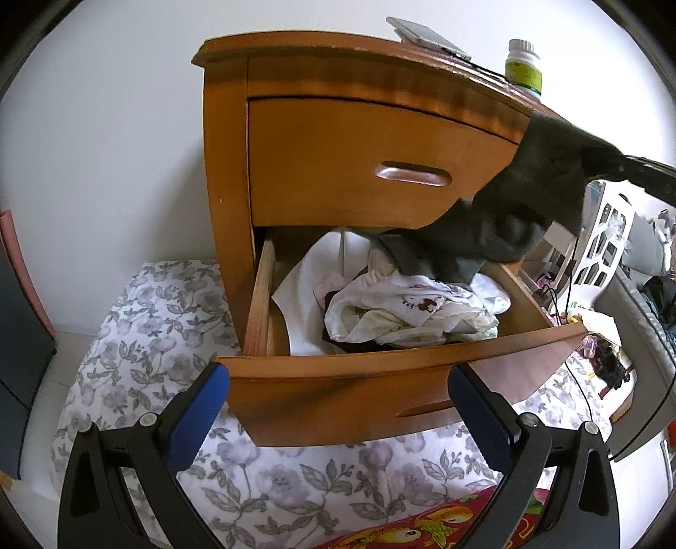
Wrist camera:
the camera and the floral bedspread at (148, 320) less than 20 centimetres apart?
no

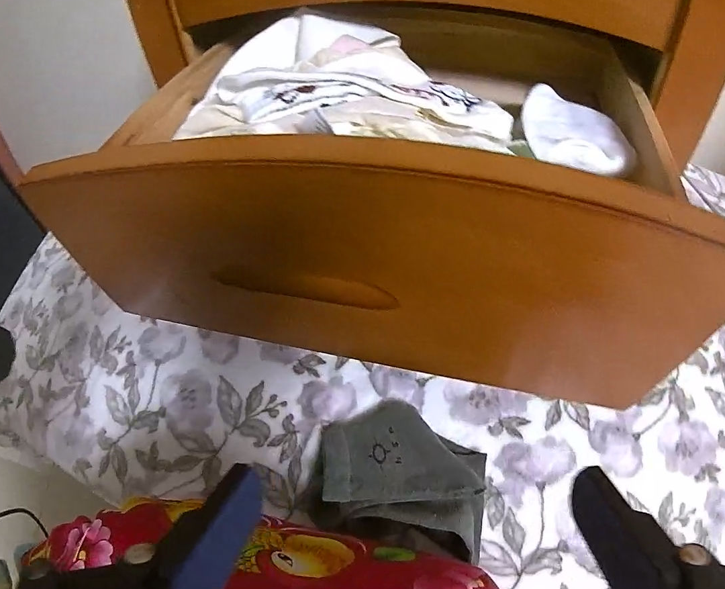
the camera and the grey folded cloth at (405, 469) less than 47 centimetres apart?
yes

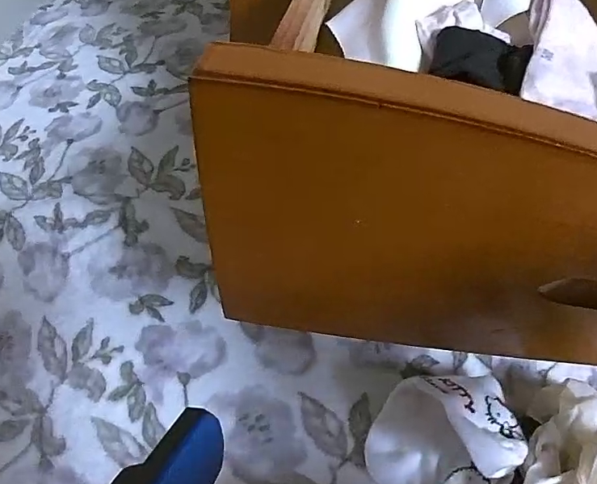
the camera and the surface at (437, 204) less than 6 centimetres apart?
no

